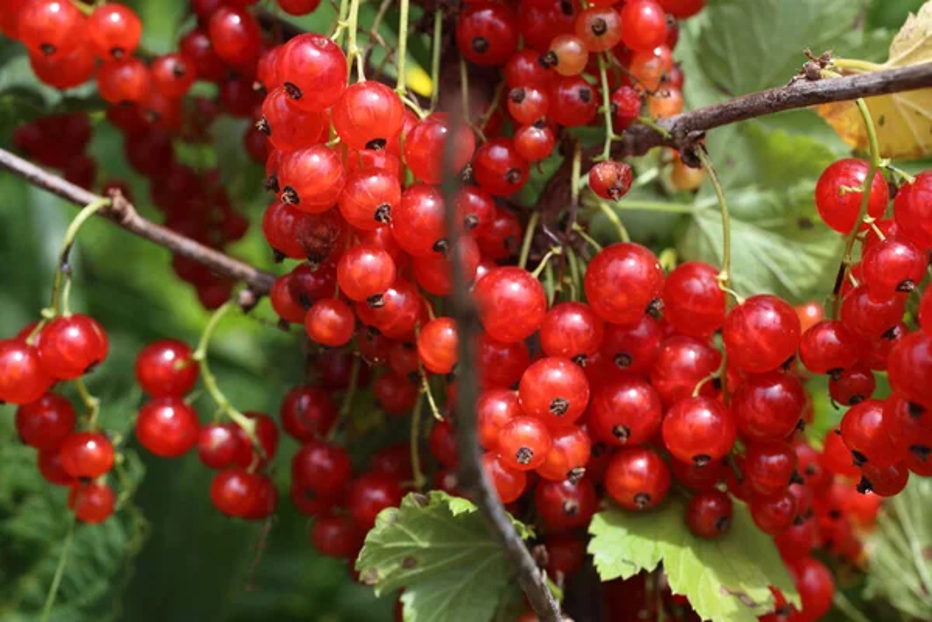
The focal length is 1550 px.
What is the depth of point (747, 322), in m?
0.190
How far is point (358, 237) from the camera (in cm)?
19.5
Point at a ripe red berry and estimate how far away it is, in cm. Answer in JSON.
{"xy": [761, 333], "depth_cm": 18.9}
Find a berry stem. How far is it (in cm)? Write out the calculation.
Pixel: (726, 220)
Opposite edges: (704, 146), (735, 297)
Size in the image = sqrt((735 - 704)^2 + (297 - 146)^2) = 154 px
True size: about 1.9 cm
Distance from the camera = focal length * true size / size in the image = 1550 * 1.9 / 154 = 19.1 cm
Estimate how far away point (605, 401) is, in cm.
19.7
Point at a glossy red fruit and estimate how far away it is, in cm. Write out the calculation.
Pixel: (623, 282)
Opposite edges: (601, 317), (645, 248)
Size in the image = sqrt((645 - 601)^2 + (317 - 248)^2) = 82 px
True size: about 1.0 cm
Distance from the camera = focal length * true size / size in the image = 1550 * 1.0 / 82 = 18.9 cm
